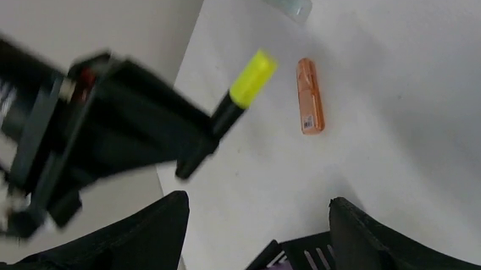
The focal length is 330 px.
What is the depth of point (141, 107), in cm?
20.5
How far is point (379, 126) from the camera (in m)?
0.303
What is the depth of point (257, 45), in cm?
44.6
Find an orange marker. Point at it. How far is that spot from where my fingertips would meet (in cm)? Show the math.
Where the fingertips would meet: at (257, 203), depth ≈ 14.9 cm
Orange marker: at (313, 124), depth ≈ 35.2 cm
Forward = object depth - fingertip depth = 35.2 - 14.9 = 20.3 cm
Right of the fingertips ≈ 5.1 cm
Down from the fingertips ≈ -6.0 cm
Straight-line distance = √(forward² + right² + down²) = √(20.3² + 5.1² + (-6.0)²) = 21.8 cm
